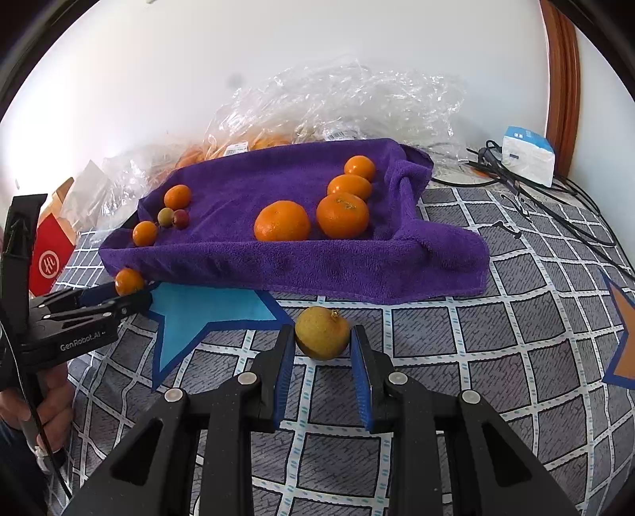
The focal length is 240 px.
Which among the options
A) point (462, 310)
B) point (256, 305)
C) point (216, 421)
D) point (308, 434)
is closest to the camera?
point (216, 421)

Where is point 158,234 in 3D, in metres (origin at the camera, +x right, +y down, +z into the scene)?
(-0.198, -0.043, 0.245)

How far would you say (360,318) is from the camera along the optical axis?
0.145 m

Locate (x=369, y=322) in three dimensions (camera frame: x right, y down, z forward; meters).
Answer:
(0.028, 0.031, 0.142)

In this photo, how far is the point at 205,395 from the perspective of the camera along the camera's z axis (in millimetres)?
70

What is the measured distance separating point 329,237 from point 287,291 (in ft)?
0.177

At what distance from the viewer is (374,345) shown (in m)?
0.131

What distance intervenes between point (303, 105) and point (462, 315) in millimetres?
389

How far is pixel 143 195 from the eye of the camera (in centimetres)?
32.2

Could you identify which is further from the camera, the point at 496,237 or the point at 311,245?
the point at 496,237

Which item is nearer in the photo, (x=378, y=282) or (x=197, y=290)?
(x=378, y=282)

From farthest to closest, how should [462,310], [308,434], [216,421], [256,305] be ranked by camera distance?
[256,305], [462,310], [308,434], [216,421]

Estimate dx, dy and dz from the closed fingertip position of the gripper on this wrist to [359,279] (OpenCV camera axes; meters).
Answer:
(0.021, -0.031, 0.018)

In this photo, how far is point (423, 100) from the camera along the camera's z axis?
10.82 inches

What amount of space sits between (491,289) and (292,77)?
43.0cm

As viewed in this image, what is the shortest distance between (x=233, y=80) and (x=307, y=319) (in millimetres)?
489

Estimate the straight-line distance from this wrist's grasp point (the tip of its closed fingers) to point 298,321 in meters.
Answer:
0.022

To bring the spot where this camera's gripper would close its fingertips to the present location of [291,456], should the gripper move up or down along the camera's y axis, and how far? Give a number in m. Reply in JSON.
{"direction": "down", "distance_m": 0.054}

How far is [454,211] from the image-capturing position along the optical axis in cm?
20.5

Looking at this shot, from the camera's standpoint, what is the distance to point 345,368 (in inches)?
4.91

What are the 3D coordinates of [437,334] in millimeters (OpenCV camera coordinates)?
(67, 37, 128)

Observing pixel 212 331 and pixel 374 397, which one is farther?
pixel 212 331

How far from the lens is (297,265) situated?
0.152m

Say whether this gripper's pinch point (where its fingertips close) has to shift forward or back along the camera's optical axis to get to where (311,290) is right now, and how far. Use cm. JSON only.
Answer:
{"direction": "forward", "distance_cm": 3.1}

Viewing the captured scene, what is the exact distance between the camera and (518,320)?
0.382 feet

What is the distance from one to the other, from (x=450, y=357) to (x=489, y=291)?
2.33 inches

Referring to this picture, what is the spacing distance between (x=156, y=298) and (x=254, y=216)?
0.410ft
